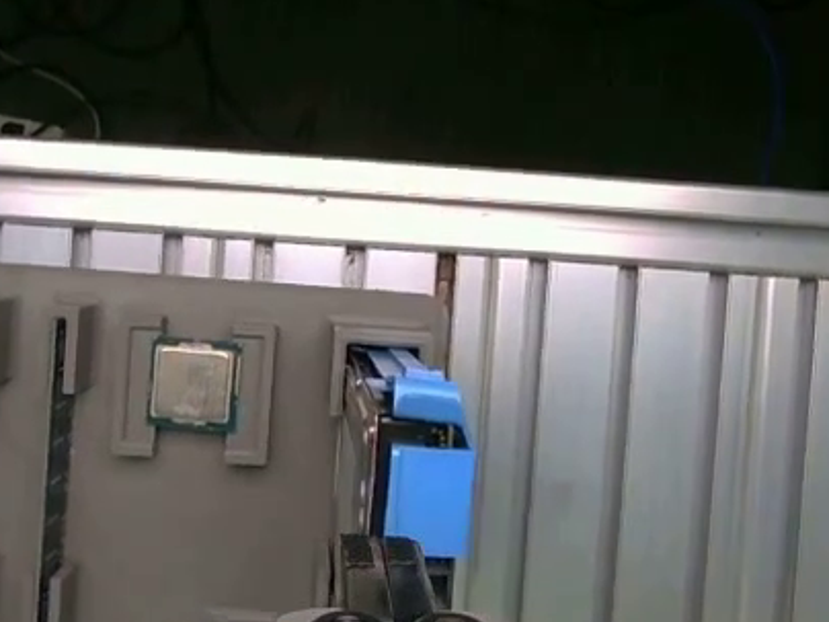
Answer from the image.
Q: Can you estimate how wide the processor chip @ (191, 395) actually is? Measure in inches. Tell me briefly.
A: In reality, the processor chip @ (191, 395) is 1.3 inches wide.
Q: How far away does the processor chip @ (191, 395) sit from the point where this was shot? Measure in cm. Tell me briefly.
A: Along the camera's viewing axis, the processor chip @ (191, 395) is 33.5 centimetres out.
